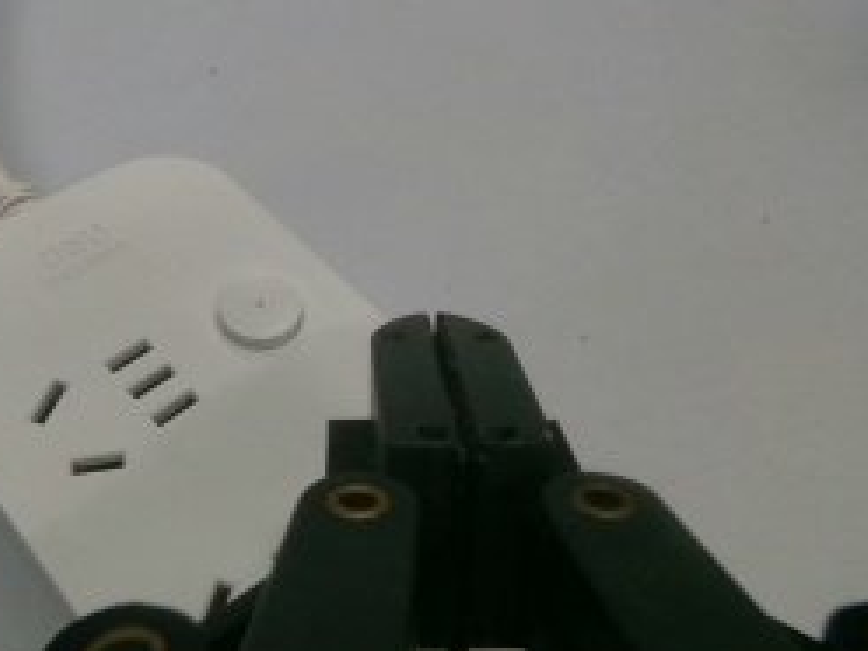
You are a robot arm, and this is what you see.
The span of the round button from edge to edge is 14 millimetres.
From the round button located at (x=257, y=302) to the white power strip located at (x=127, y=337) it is 22 millimetres.
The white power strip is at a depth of 125 millimetres.
